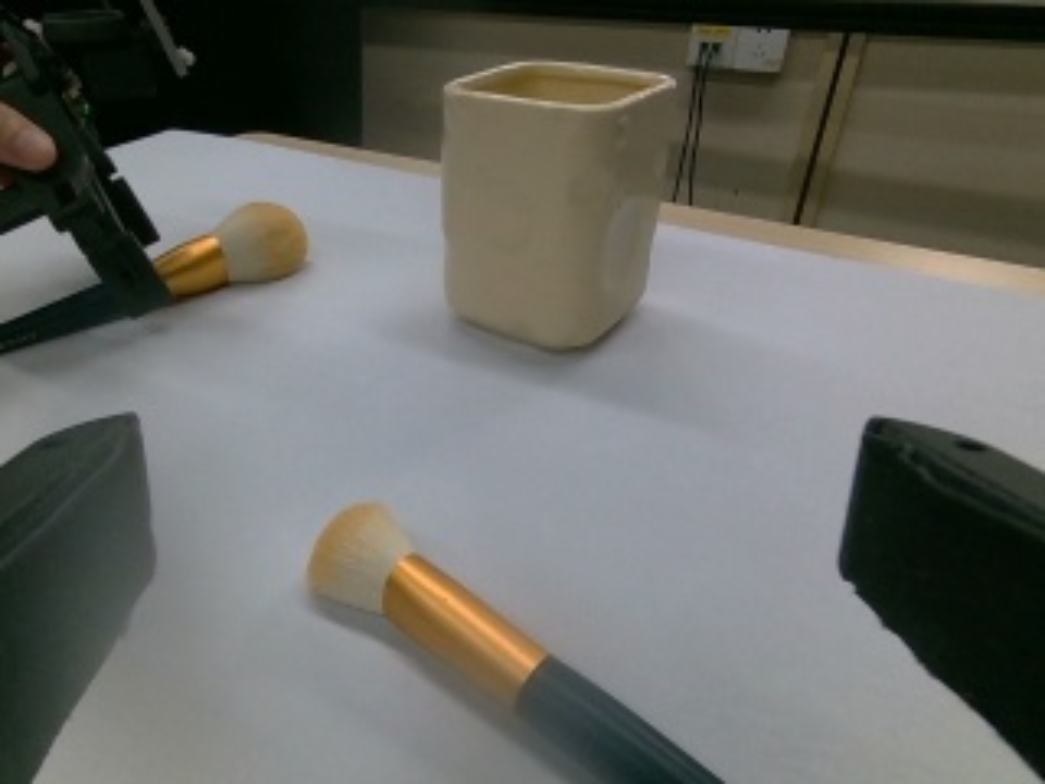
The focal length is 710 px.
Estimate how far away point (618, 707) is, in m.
0.163
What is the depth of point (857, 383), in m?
0.298
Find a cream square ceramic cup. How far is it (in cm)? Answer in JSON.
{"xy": [553, 142], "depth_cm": 26.9}
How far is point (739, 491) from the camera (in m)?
0.246
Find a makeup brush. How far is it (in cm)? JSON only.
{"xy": [367, 570], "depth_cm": 19.7}
